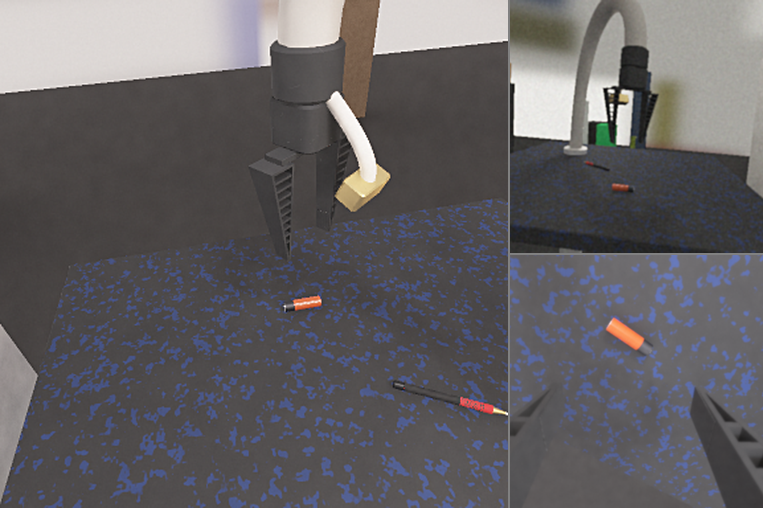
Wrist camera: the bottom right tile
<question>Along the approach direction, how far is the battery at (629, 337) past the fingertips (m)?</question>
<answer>0.102</answer>
